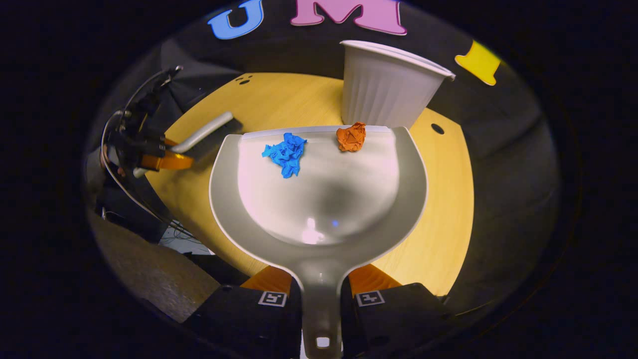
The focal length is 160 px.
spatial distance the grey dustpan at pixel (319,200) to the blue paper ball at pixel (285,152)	65 millimeters
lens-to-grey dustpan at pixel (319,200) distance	150 millimeters
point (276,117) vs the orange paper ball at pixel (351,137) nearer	The orange paper ball at pixel (351,137)
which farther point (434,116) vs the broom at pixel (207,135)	Point (434,116)
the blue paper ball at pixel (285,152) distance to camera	159 millimeters
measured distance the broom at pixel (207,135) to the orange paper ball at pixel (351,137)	184 millimeters
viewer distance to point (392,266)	152 millimeters
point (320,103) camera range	287 millimeters
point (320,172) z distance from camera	158 millimeters
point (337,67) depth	316 millimeters
